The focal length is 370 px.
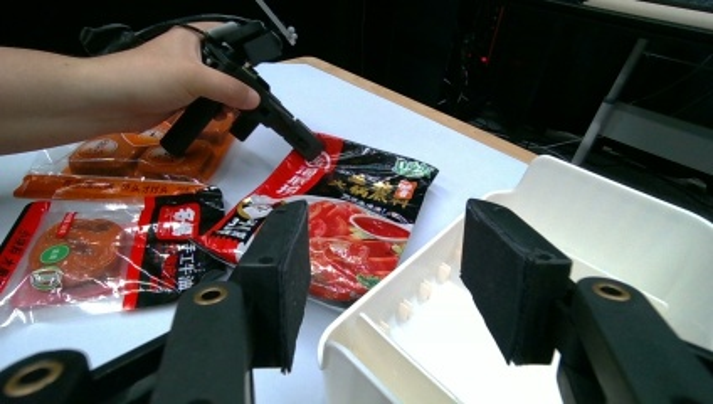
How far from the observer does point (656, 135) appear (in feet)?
4.535

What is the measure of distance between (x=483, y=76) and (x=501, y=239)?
214.8 cm

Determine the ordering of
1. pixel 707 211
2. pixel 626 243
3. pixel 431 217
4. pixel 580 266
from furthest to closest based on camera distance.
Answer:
pixel 707 211 > pixel 431 217 > pixel 580 266 > pixel 626 243

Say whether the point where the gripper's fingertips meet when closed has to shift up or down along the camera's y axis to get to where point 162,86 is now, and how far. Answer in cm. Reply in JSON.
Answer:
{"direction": "up", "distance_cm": 9.8}

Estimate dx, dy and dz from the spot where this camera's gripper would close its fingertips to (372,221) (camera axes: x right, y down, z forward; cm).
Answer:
(0.5, 0.9, 18.8)

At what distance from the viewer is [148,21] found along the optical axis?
1142 mm

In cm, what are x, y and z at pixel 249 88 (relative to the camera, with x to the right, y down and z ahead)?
(-9.3, -9.9, 31.9)

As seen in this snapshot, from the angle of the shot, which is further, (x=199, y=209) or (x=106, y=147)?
(x=106, y=147)

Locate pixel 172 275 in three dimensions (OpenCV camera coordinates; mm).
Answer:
(-135, 54, 268)

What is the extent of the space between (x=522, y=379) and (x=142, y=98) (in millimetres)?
341

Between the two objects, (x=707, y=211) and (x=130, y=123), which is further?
(x=707, y=211)

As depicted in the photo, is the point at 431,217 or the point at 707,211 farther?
the point at 707,211

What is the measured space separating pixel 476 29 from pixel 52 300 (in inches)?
80.60

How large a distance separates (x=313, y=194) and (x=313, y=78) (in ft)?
1.181

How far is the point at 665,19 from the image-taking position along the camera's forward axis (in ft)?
2.889

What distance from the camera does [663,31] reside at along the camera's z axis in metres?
0.838

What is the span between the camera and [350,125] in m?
0.493

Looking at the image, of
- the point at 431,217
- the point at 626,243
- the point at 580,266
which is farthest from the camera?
the point at 431,217

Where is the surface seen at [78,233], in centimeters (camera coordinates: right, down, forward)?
(-21.0, 2.4, 27.5)

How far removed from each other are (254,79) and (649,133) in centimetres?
162.8

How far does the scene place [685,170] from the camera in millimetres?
1678

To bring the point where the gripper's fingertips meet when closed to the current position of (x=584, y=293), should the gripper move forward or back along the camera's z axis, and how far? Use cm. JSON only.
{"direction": "back", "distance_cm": 4.8}

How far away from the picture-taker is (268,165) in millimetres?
403

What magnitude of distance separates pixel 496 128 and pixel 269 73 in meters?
1.628

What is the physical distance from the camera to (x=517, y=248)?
0.075 meters

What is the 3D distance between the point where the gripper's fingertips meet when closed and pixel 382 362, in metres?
0.110

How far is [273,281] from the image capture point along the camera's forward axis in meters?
0.071
